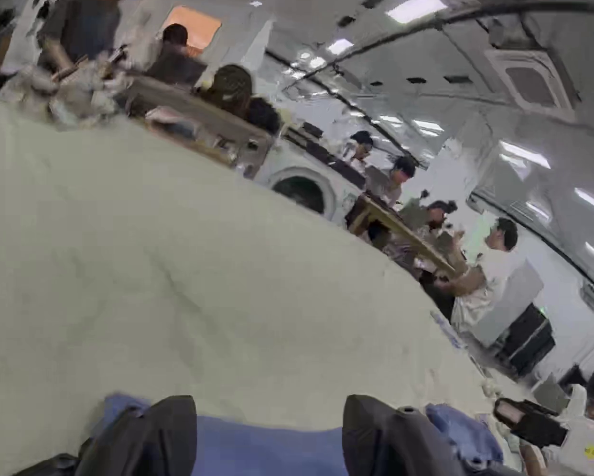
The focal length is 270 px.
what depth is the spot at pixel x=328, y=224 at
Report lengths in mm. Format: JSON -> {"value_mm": 1106}
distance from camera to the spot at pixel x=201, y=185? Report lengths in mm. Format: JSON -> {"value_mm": 616}
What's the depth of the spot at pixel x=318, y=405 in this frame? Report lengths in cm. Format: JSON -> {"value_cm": 26.7}
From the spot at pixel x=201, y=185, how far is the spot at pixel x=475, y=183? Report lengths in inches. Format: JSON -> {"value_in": 302.2}
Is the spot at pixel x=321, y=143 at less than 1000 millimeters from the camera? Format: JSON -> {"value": false}
